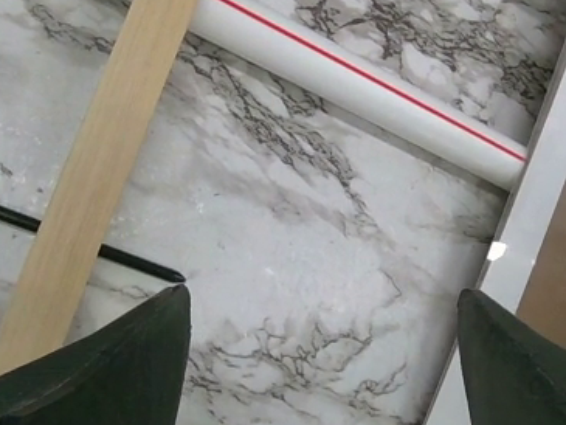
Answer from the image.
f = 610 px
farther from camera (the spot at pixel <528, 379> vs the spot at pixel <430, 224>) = the spot at pixel <430, 224>
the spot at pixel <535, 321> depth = 29.9 centimetres
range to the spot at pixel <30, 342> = 22.2 centimetres
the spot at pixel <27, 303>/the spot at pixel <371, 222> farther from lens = the spot at pixel <371, 222>
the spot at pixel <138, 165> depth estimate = 26.7 centimetres
